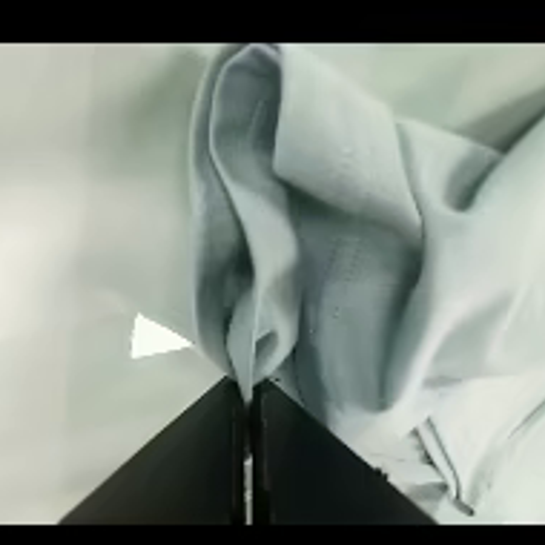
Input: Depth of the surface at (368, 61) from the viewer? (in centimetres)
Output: 19.5 cm
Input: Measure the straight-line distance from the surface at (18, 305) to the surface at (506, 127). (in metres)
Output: 0.171 m
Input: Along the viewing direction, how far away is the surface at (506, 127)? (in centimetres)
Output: 24.2 cm
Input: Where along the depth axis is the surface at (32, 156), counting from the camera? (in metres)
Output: 0.156 m
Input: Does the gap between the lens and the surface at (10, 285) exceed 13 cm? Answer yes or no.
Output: Yes
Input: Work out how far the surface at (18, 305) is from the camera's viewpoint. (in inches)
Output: 6.8 in
